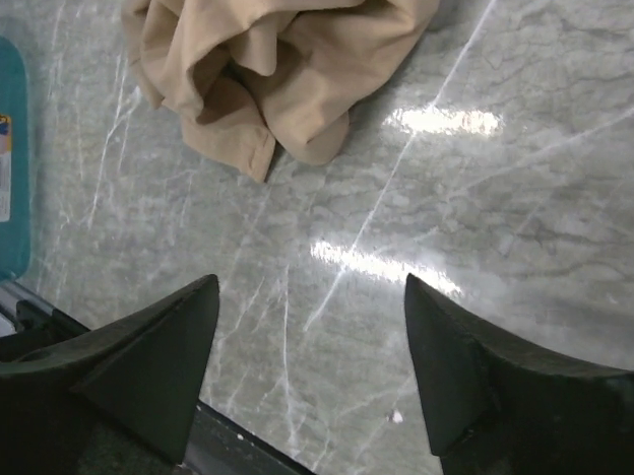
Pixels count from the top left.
what's the gap in depth from pixel (207, 31) to pixel (178, 279)
In m, please. Answer: 0.177 metres
How far does the camera sit from pixel (132, 185) (m)? Answer: 0.381 metres
How far is pixel (244, 236) from where the picture was taken (m)? Answer: 0.304 metres
Out of pixel (113, 235) and pixel (492, 372), which one is the farther away? Answer: pixel (113, 235)
i need the depth for pixel (118, 466)
In m, please. Answer: 0.082 metres
